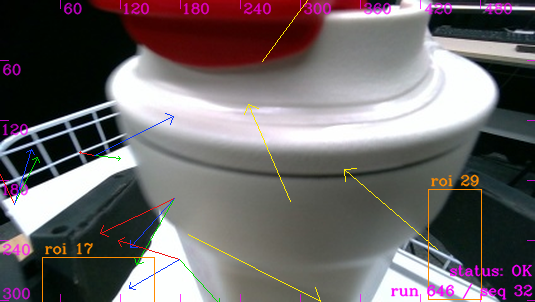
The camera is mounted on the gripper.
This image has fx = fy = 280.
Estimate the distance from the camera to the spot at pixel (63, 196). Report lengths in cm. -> about 24 cm
